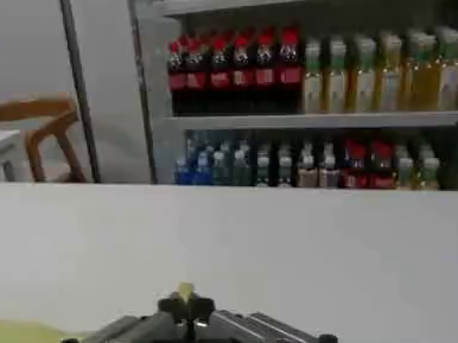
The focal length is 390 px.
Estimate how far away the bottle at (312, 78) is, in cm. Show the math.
Physical size ≈ 20.9 cm
Edges: (311, 113), (315, 41)
Size in pixels = √((315 - 311)² + (113 - 41)²) = 72 px
Distance = focal length · physical size / size in pixels = 390 · 20.9 / 72 = 113.2 cm
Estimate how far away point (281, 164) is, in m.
1.325
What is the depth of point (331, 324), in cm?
34.5
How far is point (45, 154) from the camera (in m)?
2.288
